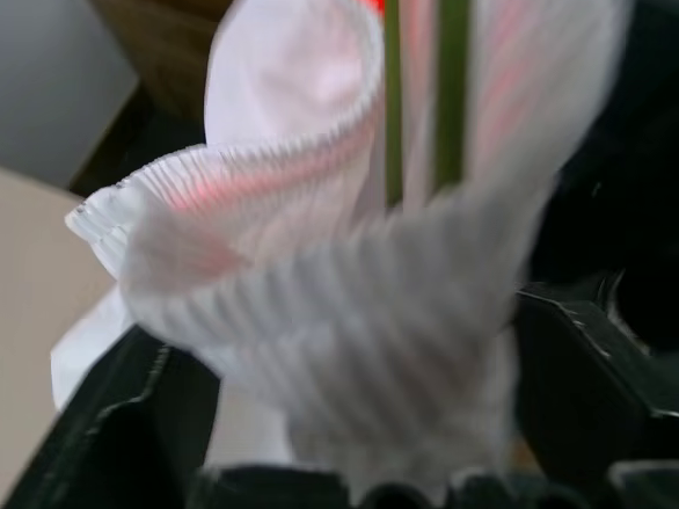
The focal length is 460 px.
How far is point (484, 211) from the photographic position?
7.4 cm

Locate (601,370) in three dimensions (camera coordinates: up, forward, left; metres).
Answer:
(-0.016, 0.064, -0.036)

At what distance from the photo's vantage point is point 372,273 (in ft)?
0.23

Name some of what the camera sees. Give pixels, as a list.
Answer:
- shorts [341, 274]
- wire hanger [451, 89]

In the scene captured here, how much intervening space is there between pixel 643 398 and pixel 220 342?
57 millimetres

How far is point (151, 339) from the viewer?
0.212 feet

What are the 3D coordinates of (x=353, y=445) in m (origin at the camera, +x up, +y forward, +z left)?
(-0.028, 0.067, -0.002)

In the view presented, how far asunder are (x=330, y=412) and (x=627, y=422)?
3.9cm

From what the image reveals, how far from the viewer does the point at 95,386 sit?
0.197 feet

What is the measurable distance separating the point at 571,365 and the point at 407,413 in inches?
1.01

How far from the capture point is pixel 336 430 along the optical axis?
2.63 inches

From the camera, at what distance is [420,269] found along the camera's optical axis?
7.1 centimetres

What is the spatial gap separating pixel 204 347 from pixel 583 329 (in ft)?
0.18

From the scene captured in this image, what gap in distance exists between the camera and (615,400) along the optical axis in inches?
2.43

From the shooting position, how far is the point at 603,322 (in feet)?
0.23
